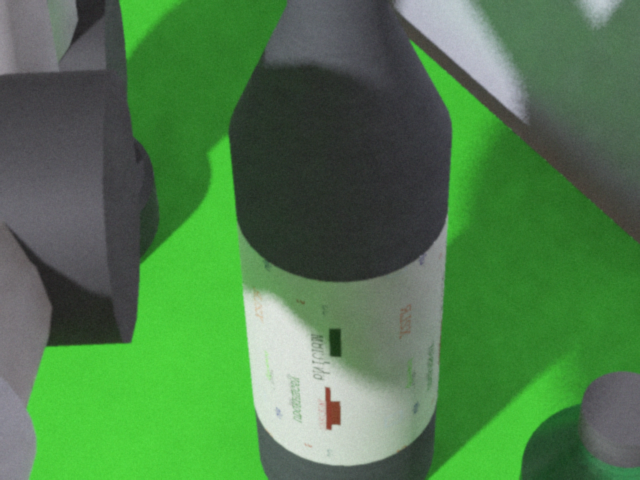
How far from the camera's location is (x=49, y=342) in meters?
0.37

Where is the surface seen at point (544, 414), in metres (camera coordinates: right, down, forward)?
(0.099, 0.077, 0.633)

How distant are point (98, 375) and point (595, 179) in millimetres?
276

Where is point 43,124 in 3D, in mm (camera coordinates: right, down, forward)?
(-67, -28, 350)

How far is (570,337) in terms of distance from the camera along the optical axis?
66.2cm

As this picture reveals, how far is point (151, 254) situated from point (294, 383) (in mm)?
186

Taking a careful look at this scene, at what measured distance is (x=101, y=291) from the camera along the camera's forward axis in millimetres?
351

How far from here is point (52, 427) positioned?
635mm

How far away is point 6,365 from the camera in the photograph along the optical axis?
0.32 m

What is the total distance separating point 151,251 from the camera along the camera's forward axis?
27.74 inches

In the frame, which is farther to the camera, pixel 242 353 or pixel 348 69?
pixel 242 353

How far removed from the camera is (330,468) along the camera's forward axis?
572mm

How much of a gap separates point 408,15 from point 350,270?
0.39 meters

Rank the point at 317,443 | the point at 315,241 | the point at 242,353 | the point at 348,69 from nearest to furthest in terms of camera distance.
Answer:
the point at 348,69, the point at 315,241, the point at 317,443, the point at 242,353

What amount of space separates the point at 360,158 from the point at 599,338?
24.6 cm

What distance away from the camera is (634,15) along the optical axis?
2.163 feet

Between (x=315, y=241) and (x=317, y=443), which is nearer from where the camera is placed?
(x=315, y=241)

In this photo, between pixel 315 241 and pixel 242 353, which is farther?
pixel 242 353

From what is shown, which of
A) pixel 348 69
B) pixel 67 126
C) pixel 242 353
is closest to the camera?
pixel 67 126

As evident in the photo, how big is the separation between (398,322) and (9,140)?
0.20 metres

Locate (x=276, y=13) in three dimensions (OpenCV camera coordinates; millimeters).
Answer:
(-25, -130, 828)

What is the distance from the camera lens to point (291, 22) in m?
0.45

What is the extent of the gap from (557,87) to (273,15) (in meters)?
0.18
